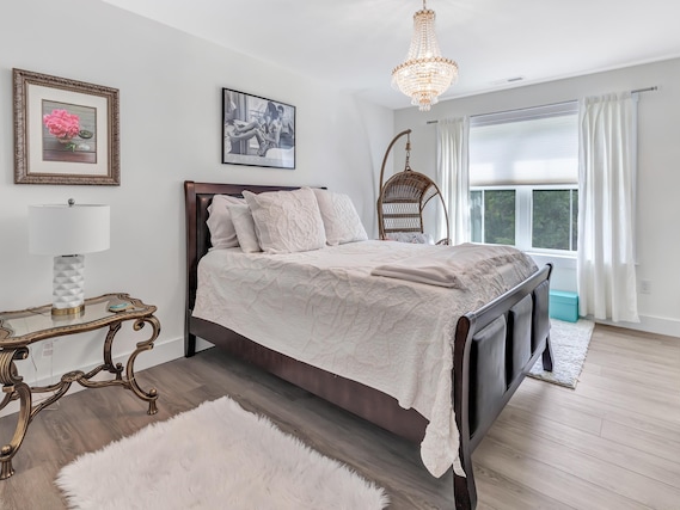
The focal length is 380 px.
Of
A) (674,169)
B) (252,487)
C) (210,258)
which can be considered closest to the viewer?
(252,487)

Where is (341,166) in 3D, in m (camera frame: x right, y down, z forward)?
(0.01, -1.00, 4.30)

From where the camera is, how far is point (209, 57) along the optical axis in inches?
115

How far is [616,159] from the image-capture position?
11.4 ft

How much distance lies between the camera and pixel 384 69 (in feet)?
11.7

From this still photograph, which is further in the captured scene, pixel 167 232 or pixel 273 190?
pixel 273 190

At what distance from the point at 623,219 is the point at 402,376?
3.12m

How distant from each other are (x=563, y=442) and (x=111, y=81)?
3.31 metres

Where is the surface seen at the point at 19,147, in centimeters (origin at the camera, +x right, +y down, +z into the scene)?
(-174, -59, 206)

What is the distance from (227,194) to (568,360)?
9.57ft

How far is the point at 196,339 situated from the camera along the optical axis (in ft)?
9.79

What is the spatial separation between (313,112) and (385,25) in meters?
1.38

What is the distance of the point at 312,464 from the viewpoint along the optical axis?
65.8 inches

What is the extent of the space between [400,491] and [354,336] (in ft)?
2.14

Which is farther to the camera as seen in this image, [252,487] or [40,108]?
[40,108]

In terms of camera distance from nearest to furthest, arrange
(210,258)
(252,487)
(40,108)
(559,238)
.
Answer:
(252,487) < (40,108) < (210,258) < (559,238)

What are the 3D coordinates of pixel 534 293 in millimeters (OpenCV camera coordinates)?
(1147, 225, 2234)

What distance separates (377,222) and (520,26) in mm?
2630

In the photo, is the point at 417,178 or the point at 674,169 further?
the point at 417,178

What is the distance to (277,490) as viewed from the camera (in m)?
1.52

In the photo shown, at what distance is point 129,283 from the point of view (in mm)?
2590

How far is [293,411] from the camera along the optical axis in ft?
7.03

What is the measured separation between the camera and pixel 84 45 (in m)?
2.29
